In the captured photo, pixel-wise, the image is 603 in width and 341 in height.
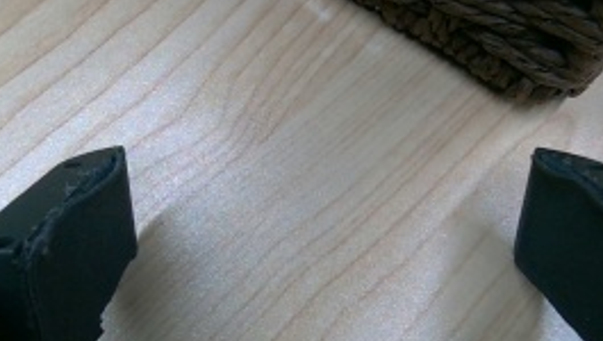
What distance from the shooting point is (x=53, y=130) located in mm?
114

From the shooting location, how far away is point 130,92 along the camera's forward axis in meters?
0.12

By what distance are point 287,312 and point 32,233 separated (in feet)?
0.17

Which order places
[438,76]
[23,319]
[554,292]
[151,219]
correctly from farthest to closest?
1. [438,76]
2. [151,219]
3. [554,292]
4. [23,319]

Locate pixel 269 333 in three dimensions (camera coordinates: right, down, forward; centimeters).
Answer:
(-0.6, 3.2, 9.6)

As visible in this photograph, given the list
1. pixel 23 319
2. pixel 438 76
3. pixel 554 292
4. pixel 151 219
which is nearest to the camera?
pixel 23 319

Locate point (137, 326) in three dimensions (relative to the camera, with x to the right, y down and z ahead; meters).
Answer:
(-0.032, 0.031, 0.095)

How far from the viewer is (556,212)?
0.08 meters

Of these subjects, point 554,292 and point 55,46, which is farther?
point 55,46

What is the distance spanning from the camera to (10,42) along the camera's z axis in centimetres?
12.5

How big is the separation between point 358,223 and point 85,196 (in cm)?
5.6

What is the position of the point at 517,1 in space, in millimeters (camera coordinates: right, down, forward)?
(43, -34, 100)

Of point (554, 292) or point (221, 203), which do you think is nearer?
point (554, 292)

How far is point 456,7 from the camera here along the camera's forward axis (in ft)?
0.34

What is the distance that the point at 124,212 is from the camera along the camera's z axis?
0.09 m

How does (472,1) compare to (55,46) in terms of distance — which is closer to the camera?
(472,1)

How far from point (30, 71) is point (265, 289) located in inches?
3.13

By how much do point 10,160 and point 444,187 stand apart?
98 mm

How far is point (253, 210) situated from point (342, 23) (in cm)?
5.7

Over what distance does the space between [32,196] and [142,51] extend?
0.202 feet

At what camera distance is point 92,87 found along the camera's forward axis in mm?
120

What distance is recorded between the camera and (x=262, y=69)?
0.407ft

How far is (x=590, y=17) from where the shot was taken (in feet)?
0.30
